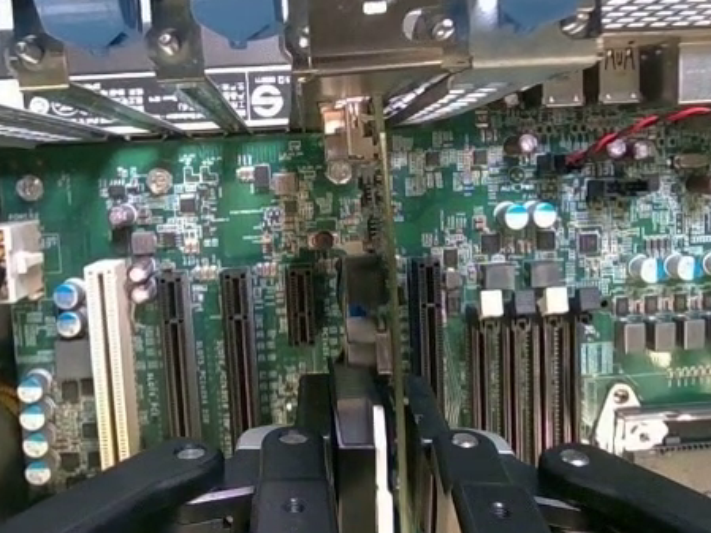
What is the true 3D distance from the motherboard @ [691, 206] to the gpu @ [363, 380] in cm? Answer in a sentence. Between the motherboard @ [691, 206] and the gpu @ [363, 380], the distance is 13.9 centimeters.
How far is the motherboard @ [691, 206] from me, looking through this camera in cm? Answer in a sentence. The camera is separated from the motherboard @ [691, 206] by 21.7 centimeters.
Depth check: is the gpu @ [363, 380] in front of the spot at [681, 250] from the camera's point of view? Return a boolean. True
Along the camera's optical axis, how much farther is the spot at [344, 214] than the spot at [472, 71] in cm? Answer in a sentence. Subtracting the depth of the spot at [472, 71] from that of the spot at [344, 214] gives 10.8 centimeters.
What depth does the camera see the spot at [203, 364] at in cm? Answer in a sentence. The spot at [203, 364] has a depth from the camera of 20.6 centimeters.
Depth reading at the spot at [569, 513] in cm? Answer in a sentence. The range from the camera to the spot at [569, 513] is 10.0 centimeters.
